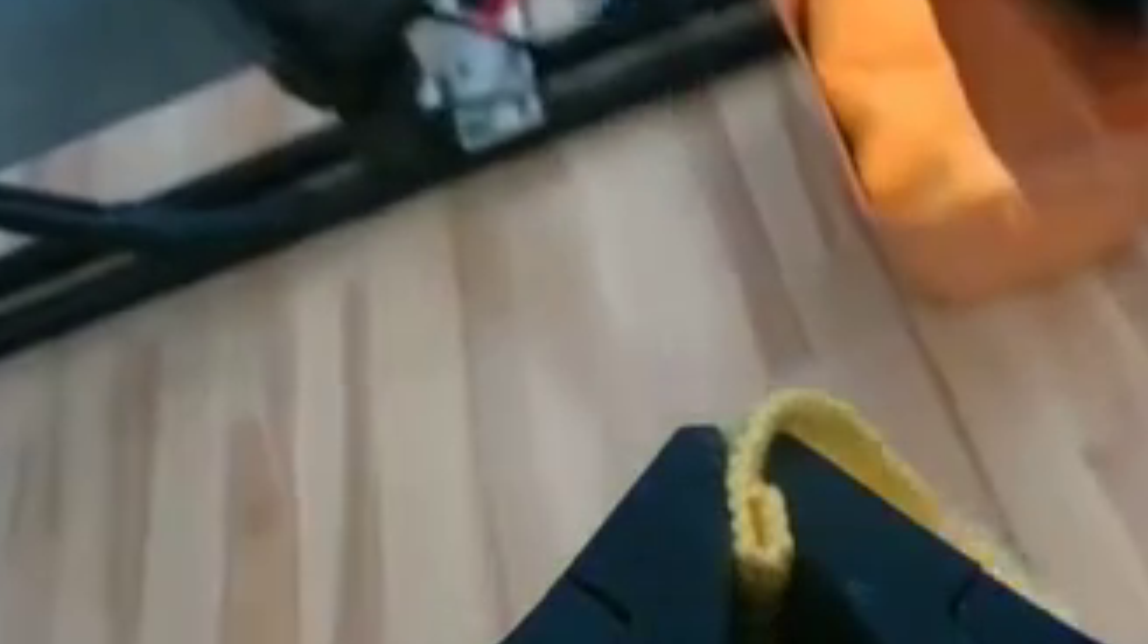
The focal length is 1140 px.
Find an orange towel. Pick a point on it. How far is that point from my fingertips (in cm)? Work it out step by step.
Where the fingertips would meet: at (760, 474), depth ≈ 10.9 cm
Orange towel: at (925, 162), depth ≈ 48.5 cm
Forward = object depth − fingertip depth = 48.5 − 10.9 = 37.6 cm
Right of the fingertips ≈ 10.7 cm
Down from the fingertips ≈ -6.8 cm
Distance = √(forward² + right² + down²) = √(37.6² + 10.7² + (-6.8)²) = 39.7 cm
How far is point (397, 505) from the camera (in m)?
0.549
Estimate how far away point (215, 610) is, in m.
0.545
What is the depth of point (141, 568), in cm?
57.3
